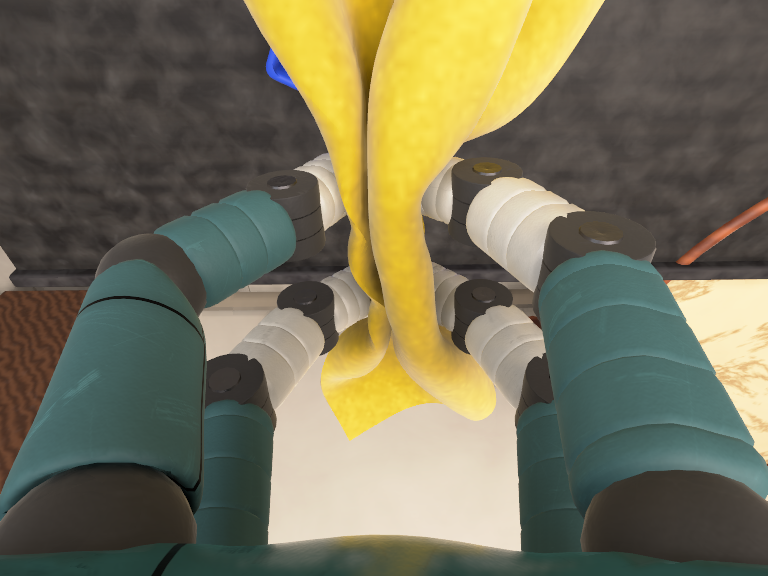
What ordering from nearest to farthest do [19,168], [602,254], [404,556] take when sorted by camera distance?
[404,556], [602,254], [19,168]

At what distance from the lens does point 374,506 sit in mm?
1222

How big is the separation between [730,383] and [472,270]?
0.708 metres

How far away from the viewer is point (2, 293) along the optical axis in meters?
1.857

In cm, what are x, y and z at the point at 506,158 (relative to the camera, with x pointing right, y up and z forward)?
(18.5, 19.5, 68.7)

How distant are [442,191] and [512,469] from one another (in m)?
1.344

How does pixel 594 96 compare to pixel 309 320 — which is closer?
pixel 309 320

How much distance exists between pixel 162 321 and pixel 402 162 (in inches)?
2.23

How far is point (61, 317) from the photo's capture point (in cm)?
173.4

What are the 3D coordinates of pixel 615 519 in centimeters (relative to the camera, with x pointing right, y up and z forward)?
(2.2, -2.2, 4.4)

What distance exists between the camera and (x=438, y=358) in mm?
130

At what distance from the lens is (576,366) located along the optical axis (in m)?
0.060

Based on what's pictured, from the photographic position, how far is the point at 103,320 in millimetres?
63

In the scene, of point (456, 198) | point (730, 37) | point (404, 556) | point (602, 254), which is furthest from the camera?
point (730, 37)

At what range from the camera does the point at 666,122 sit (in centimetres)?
64.7

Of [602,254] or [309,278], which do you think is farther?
[309,278]

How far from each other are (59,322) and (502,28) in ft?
6.740

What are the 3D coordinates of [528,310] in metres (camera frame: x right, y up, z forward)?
(0.565, -0.088, 1.779)

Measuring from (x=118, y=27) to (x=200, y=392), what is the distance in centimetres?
69.9

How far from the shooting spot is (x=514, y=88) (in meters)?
0.115

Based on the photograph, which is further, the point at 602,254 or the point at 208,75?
the point at 208,75

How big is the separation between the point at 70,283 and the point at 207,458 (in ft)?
3.046

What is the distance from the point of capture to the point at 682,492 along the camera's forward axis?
0.138 feet
